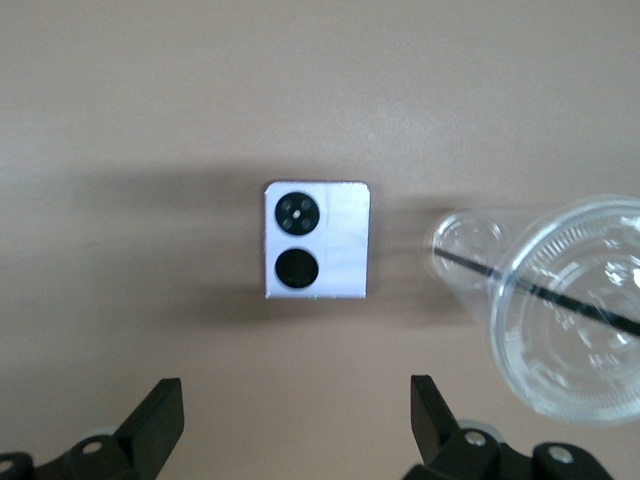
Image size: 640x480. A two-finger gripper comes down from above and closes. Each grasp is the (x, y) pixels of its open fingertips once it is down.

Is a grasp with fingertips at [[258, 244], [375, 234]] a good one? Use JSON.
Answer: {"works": true}

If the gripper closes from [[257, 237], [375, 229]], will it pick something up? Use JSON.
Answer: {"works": true}

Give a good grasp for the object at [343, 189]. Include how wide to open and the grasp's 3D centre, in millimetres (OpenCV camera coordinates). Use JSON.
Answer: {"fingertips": [[256, 238], [376, 239]], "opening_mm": 90, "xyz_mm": [-4, -2, 292]}

